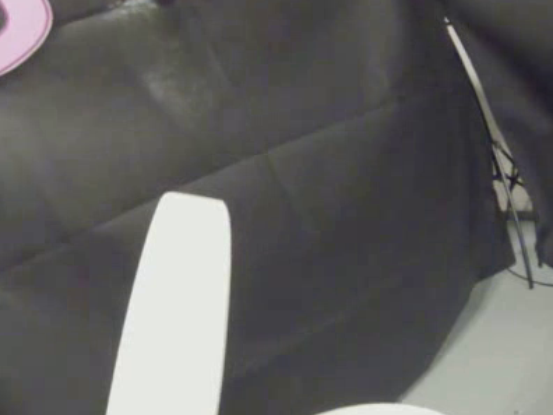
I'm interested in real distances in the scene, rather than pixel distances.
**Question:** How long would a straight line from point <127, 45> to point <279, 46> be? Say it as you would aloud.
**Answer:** eleven inches

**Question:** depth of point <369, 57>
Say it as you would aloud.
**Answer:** thirty-six inches

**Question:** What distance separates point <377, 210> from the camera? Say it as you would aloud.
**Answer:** thirty-five inches

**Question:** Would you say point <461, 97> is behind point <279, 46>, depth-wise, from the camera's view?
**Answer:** yes

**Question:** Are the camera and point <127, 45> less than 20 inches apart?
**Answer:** no

